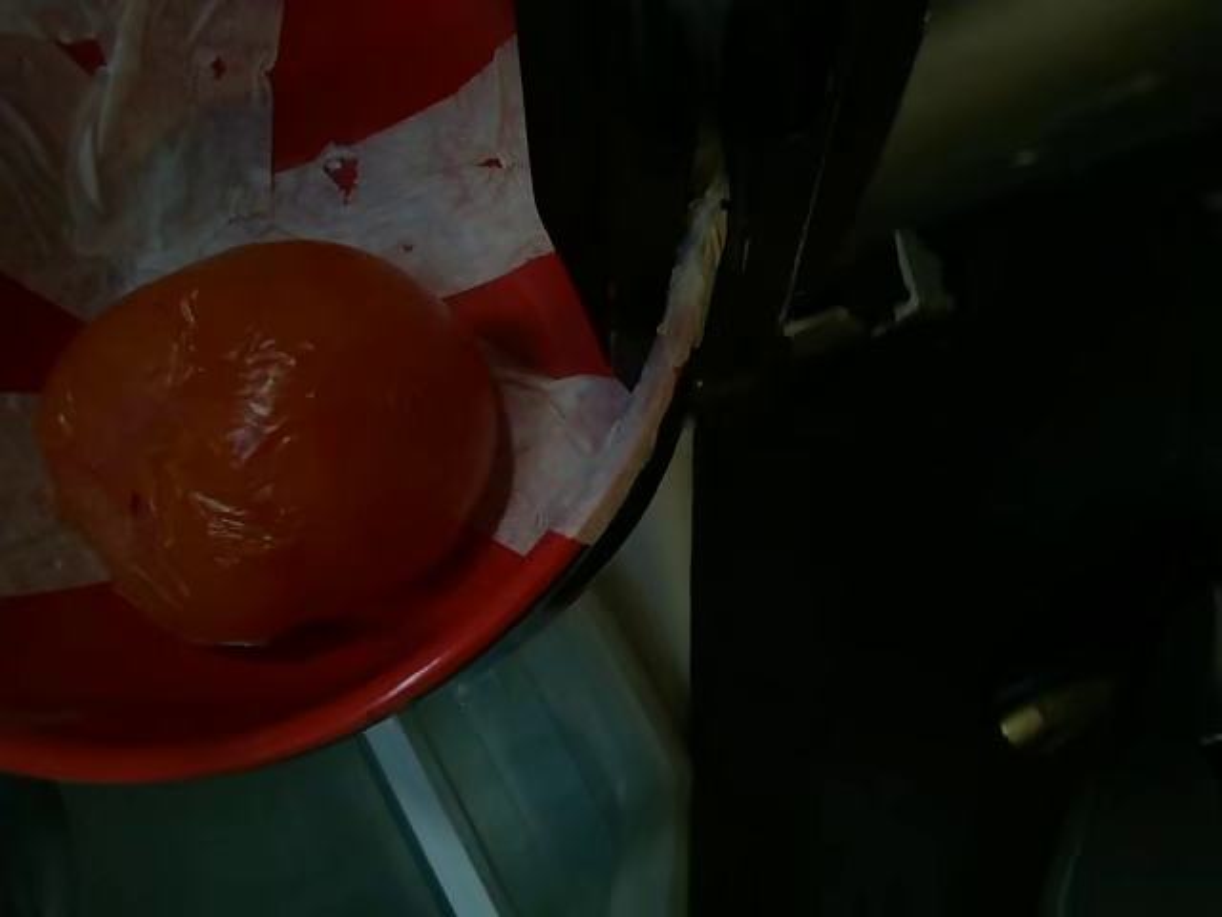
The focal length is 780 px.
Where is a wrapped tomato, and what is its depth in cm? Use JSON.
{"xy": [266, 438], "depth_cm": 8.9}
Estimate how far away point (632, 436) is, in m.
0.076
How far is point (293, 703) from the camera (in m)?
0.095
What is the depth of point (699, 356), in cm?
7.5
